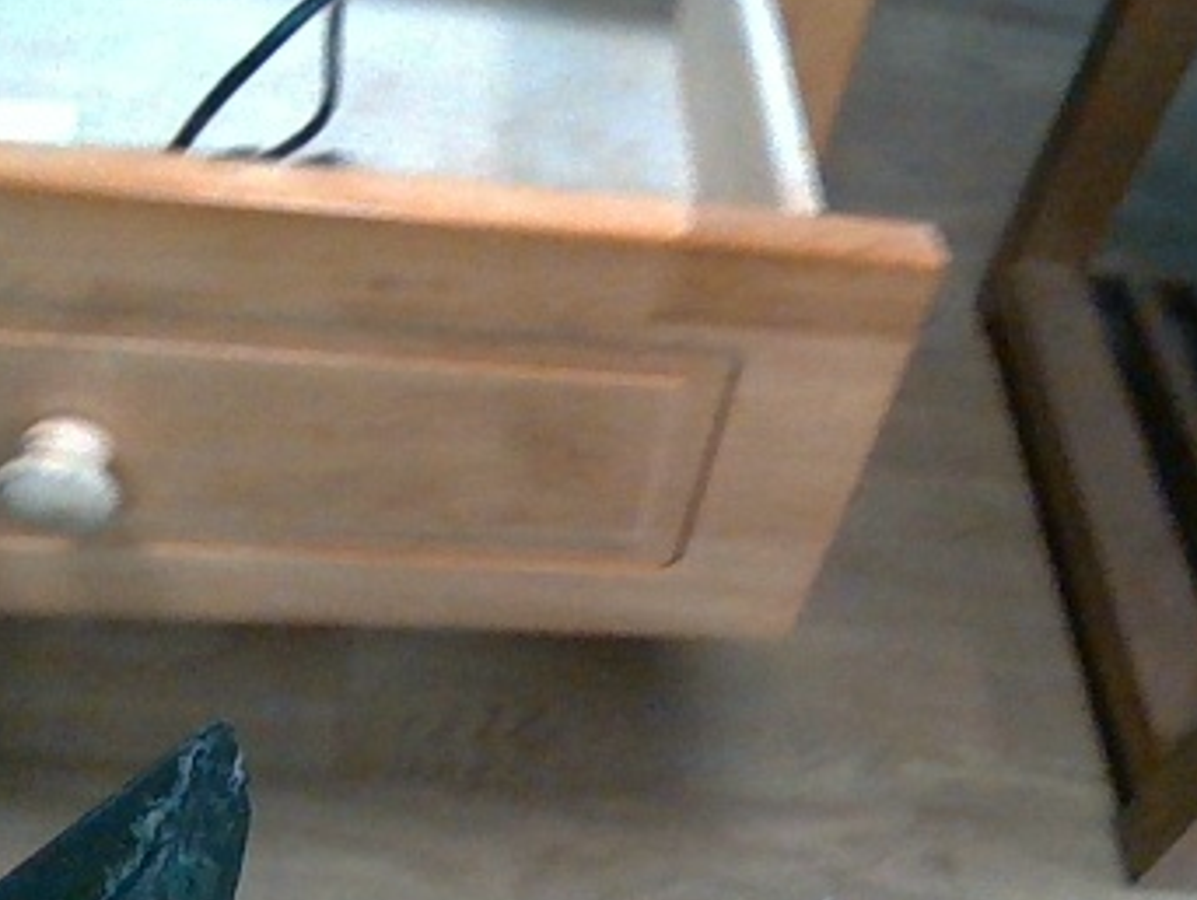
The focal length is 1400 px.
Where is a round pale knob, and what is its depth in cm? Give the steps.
Location: (57, 481)
Edges: (56, 418), (56, 527)
Span in the image = 527 - 418 = 109 px
Physical span ≈ 2.3 cm
Distance = focal length * physical span / span in the image = 1400 * 2.3 / 109 = 29.5 cm
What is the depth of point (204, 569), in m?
0.342
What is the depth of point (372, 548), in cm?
34.2
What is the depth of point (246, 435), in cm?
30.7
